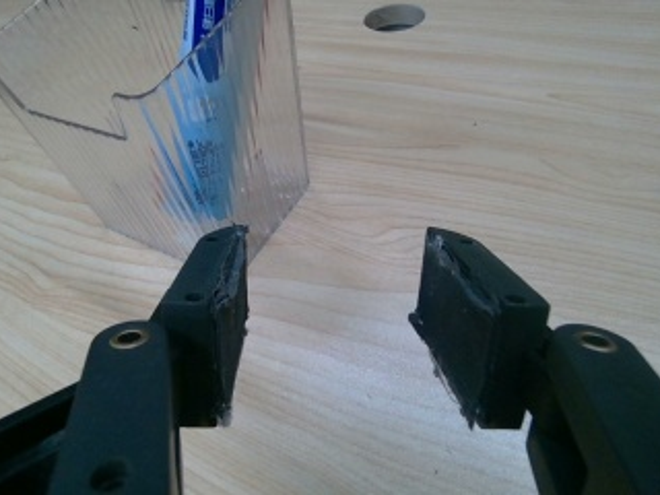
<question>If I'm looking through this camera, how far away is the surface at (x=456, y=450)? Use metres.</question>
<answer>0.161 metres</answer>
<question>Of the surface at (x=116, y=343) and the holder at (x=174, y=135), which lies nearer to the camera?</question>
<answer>the surface at (x=116, y=343)</answer>
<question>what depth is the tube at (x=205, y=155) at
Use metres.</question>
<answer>0.166 metres</answer>
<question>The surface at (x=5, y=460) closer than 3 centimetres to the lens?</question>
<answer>no</answer>
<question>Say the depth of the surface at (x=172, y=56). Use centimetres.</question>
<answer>24.0 centimetres</answer>
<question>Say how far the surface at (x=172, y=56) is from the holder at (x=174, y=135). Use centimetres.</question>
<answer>11.8 centimetres</answer>
